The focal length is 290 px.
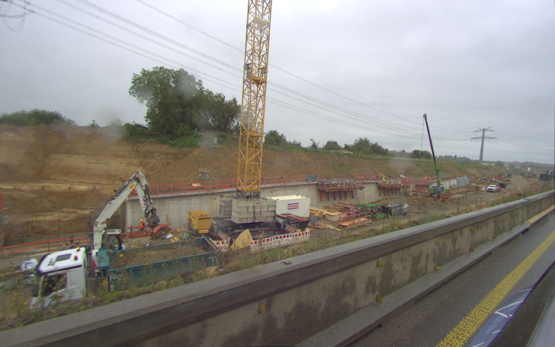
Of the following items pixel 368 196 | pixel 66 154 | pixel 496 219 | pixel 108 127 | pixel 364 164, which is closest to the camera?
pixel 496 219

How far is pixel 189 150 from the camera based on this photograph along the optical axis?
49.1m

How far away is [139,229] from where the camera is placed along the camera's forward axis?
31.0 metres

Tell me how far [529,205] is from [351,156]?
67.1 metres

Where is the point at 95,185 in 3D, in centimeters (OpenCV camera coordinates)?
(-2694, 217, 4327)

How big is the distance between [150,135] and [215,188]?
2915 cm

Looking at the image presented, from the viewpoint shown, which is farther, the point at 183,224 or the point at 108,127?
the point at 108,127

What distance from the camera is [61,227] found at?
104 feet

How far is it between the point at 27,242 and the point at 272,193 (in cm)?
2811

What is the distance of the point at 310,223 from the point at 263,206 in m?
9.41

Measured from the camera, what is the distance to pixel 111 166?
46.9m

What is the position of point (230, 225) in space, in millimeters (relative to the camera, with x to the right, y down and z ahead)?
(-3937, 4823, 26031)

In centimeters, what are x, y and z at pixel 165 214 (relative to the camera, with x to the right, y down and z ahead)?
(-1234, 489, 3282)

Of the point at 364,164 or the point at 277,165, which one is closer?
the point at 277,165

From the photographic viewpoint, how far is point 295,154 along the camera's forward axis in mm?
59418

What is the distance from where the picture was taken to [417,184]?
75675 mm

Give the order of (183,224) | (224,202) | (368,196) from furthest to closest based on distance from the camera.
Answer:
(368,196) > (183,224) > (224,202)

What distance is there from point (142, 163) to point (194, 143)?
29.5 feet

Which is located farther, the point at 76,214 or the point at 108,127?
the point at 108,127

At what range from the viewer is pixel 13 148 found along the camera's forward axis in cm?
4360

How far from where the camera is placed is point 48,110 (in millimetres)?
65766

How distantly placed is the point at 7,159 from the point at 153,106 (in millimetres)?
22398

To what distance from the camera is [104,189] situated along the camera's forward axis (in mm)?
42408
